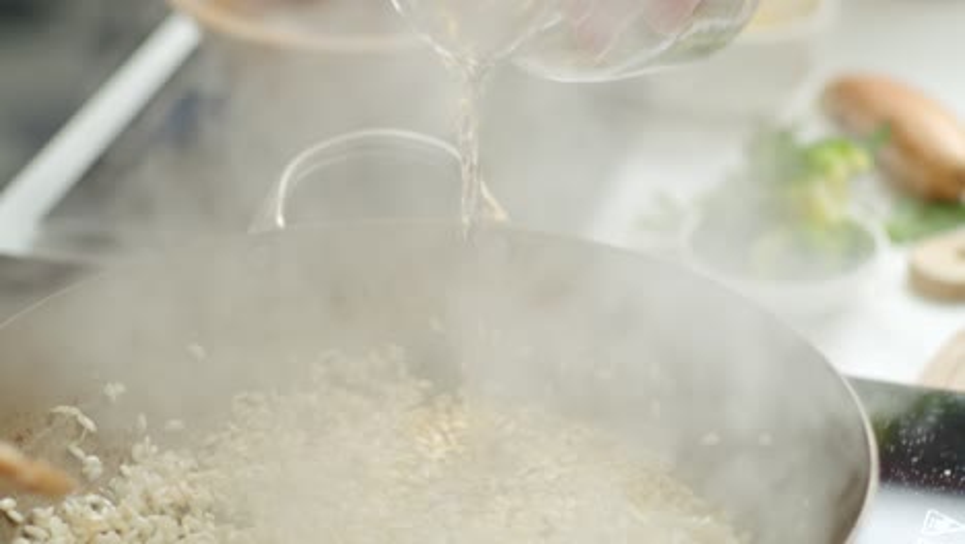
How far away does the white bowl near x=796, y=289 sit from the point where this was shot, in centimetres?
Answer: 113.9 centimetres from the camera.
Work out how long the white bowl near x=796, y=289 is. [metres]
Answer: 0.098 metres, roughly.
